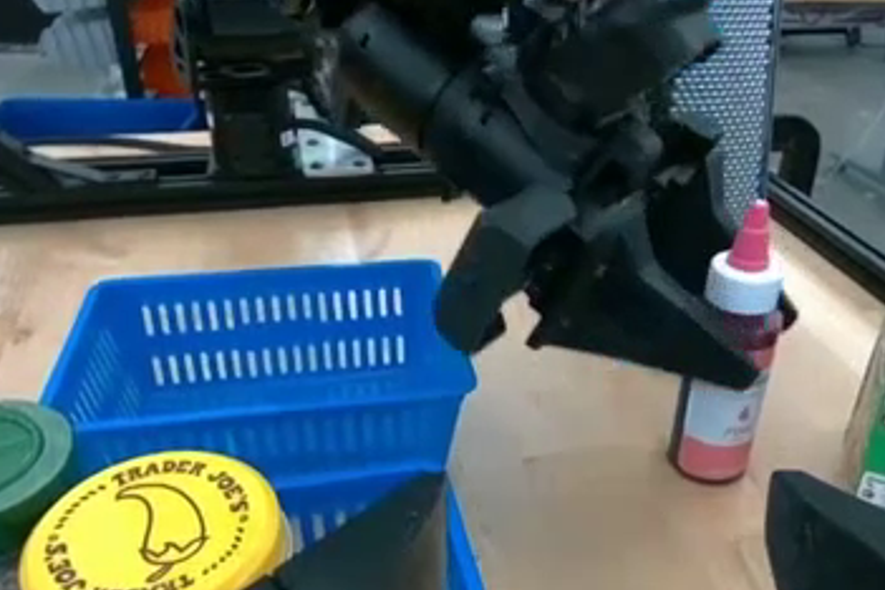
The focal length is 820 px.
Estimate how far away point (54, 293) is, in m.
0.463
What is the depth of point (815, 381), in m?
0.416
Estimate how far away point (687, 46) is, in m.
0.269
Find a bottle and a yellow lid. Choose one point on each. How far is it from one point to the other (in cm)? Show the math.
Bottle: pixel (714, 419), depth ≈ 33.0 cm
Yellow lid: pixel (160, 535), depth ≈ 16.0 cm
Offset across the image ≈ 14.8 cm
Depth offset = 33.0 - 16.0 = 17.0 cm
Straight-line distance = sqrt(offset across the image^2 + depth offset^2) = sqrt(14.8^2 + 17.0^2) = 22.5 cm
